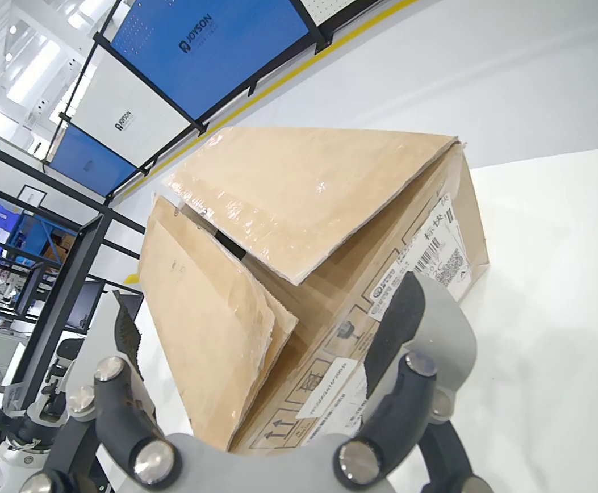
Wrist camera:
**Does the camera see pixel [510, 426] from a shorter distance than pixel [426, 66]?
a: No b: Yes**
b

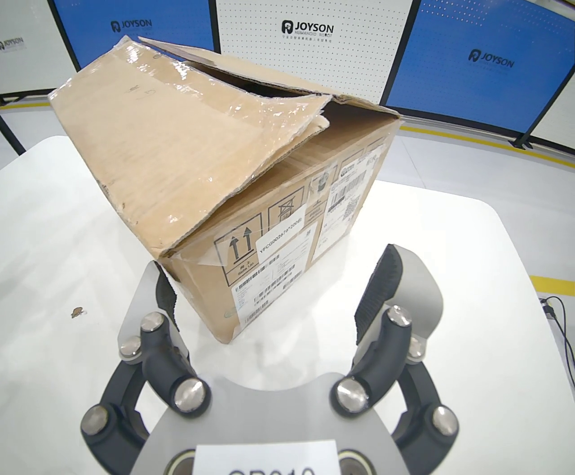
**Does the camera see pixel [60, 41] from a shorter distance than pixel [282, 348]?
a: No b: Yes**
a

